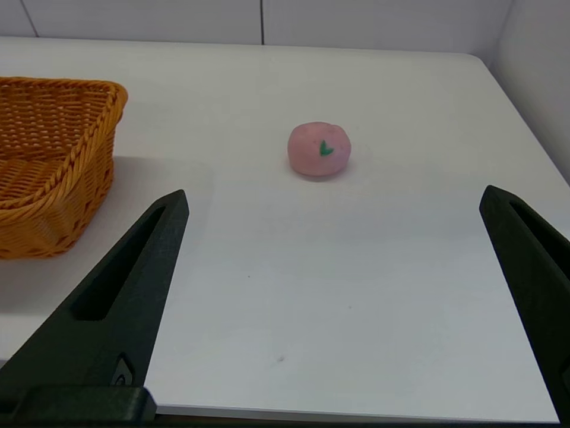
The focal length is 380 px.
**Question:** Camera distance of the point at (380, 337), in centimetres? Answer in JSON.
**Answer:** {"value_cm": 26.2}

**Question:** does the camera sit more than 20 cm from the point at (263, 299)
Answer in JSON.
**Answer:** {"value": true}

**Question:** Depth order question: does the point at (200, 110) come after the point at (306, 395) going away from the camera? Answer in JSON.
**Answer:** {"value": true}

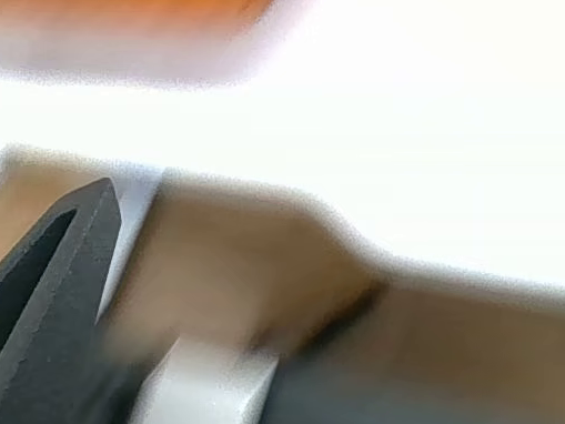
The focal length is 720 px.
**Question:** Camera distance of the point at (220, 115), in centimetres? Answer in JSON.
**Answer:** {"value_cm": 35.3}

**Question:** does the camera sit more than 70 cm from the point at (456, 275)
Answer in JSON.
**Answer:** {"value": false}

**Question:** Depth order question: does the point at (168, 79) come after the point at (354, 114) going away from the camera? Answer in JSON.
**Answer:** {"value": true}

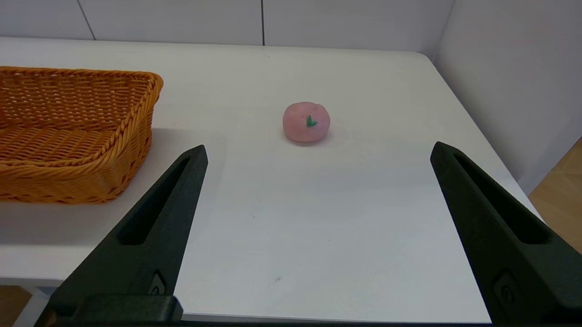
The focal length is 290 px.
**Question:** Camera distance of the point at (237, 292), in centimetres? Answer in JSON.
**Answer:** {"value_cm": 24.6}

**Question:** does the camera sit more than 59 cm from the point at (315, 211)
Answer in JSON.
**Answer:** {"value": false}

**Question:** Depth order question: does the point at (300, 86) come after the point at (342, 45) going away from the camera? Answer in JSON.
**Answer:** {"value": false}

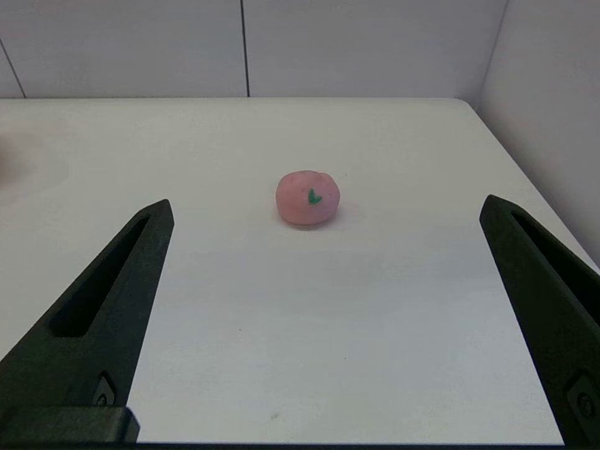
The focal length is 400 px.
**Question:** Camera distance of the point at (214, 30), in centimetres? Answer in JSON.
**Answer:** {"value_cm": 61.9}

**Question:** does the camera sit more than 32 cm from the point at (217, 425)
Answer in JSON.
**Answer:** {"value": false}

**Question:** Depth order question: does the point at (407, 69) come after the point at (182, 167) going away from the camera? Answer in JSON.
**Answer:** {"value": true}

